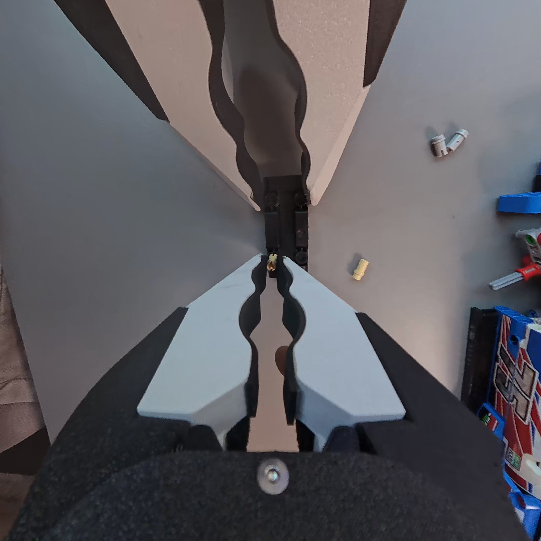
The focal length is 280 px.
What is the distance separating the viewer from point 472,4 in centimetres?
12.8

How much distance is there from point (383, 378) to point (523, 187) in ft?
0.478

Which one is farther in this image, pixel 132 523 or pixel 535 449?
pixel 535 449

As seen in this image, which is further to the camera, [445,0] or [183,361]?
[445,0]

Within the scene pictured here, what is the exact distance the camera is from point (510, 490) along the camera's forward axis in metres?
0.148

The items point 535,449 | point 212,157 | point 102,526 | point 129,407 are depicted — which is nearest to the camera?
point 102,526

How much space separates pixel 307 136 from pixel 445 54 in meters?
0.090

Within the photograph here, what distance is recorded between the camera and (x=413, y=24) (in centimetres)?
13.2

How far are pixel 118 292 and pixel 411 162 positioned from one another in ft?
0.627

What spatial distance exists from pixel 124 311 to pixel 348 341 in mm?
160

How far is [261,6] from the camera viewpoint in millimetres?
135

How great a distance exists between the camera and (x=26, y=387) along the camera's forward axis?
0.218 m

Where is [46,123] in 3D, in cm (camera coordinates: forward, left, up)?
(15.7, 12.2, 8.0)

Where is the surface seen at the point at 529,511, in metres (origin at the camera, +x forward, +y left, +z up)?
(0.143, -0.143, -0.133)

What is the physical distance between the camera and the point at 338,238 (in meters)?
0.160

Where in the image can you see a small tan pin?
(271, 261)

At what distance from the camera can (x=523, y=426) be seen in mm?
143

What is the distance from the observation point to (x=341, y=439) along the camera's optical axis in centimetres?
5.6
